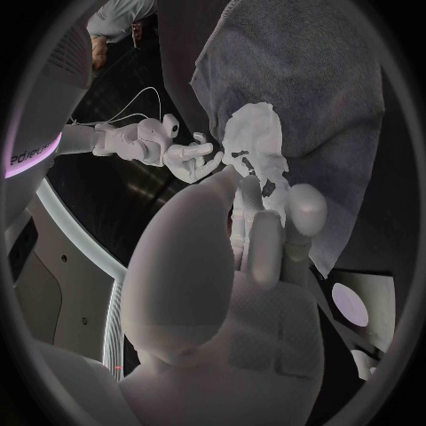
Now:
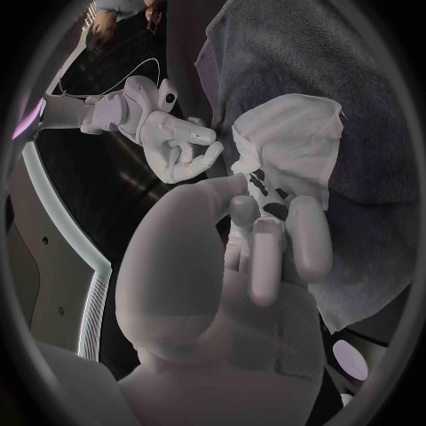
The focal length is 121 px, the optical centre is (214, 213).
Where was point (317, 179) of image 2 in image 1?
[276, 153]
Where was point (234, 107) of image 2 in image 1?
[223, 115]
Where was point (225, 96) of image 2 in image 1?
[215, 108]
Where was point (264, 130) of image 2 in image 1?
[243, 129]
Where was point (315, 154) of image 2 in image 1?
[272, 137]
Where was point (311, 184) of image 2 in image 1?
[275, 157]
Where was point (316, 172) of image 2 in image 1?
[274, 149]
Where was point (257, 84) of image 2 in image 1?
[233, 99]
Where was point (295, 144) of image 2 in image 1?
[261, 134]
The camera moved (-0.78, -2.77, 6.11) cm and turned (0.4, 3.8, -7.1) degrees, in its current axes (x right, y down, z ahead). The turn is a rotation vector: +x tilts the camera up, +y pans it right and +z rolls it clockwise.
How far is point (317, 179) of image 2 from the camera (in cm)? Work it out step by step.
Match in image 1: (276, 153)
Lens distortion: too large to triangulate
Depth ≈ 7.3 cm
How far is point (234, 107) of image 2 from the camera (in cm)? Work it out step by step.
Match in image 1: (223, 115)
Lens distortion: too large to triangulate
Depth ≈ 14.1 cm
